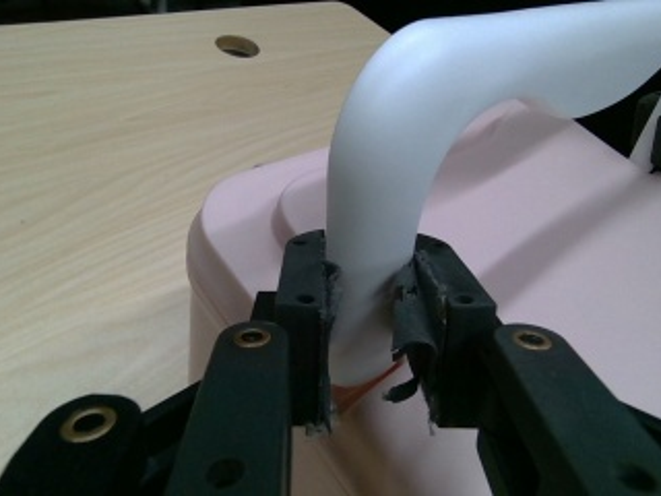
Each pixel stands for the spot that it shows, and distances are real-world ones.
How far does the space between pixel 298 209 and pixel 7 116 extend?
323 millimetres

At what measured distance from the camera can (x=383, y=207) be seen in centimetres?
8.2

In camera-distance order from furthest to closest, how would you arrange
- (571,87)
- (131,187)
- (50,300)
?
(131,187) > (50,300) > (571,87)

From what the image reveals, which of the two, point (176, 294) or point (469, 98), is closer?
point (469, 98)

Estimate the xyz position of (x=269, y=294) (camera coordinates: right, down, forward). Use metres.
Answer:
(-0.012, 0.009, 0.089)

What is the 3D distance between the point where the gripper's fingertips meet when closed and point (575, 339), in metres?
0.073

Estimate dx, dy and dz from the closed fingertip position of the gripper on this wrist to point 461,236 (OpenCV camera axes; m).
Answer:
(0.040, -0.012, 0.054)

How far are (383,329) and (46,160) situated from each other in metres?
0.325

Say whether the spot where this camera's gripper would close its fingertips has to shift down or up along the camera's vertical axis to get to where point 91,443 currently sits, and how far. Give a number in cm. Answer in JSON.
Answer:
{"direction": "down", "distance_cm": 1.7}

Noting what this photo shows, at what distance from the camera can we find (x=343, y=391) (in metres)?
0.094

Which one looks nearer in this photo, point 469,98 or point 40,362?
point 469,98

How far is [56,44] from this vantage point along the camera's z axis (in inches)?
16.45

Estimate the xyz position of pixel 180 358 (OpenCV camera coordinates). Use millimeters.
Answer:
(-85, 63, 255)

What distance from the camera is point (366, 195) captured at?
0.082 m

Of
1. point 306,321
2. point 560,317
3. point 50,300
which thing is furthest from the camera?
point 50,300

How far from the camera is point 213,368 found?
0.065 meters

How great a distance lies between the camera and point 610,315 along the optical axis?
15.4 cm

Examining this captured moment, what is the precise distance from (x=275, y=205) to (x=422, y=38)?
0.082 metres

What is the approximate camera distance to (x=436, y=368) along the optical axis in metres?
0.077

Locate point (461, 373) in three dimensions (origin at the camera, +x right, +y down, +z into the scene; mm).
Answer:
(23, 22, 77)

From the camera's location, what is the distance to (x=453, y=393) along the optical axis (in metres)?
0.078

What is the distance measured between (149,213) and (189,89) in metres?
0.170

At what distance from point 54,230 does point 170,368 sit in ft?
0.409

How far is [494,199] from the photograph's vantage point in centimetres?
18.7

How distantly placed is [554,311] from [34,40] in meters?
0.490

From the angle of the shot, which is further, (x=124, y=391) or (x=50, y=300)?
(x=50, y=300)

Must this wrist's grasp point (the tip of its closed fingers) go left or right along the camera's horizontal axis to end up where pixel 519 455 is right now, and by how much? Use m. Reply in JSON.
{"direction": "right", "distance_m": 0.019}
